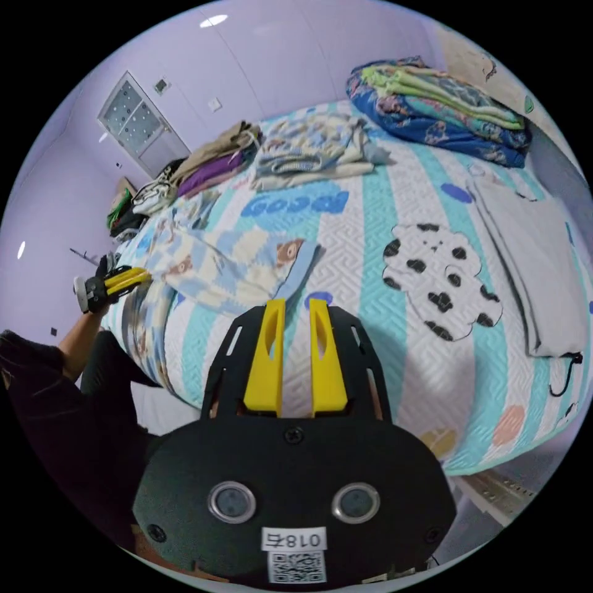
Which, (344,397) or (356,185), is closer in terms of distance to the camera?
(344,397)

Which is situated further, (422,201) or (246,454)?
(422,201)

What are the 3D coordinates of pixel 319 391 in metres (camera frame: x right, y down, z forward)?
(0.008, 0.036, 0.063)

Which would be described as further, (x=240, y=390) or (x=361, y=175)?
(x=361, y=175)

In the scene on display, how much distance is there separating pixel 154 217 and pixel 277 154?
80.7 cm

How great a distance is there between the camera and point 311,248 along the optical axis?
261 millimetres

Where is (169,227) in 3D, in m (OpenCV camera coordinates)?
(-0.424, -0.247, 0.452)

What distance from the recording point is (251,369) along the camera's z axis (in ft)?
0.23

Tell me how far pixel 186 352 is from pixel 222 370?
0.833 feet

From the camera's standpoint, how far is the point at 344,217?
0.898 feet

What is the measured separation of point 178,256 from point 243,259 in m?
0.21

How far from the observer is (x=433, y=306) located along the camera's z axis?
0.18 metres

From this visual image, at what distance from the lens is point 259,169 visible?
0.34 metres

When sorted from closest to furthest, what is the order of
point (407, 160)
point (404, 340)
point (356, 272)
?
1. point (404, 340)
2. point (356, 272)
3. point (407, 160)

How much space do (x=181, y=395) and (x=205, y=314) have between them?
0.616 feet

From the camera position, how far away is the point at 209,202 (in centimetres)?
43.7

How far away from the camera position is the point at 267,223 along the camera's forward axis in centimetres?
32.1

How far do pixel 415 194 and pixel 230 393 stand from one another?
39.3cm

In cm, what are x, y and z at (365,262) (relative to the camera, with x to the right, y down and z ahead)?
(9.6, -5.7, 23.4)

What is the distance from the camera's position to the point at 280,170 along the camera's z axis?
32.5 centimetres

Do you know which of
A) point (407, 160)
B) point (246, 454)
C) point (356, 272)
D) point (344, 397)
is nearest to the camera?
point (246, 454)

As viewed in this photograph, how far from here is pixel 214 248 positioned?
0.34 metres

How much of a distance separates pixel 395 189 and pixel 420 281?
0.20 m
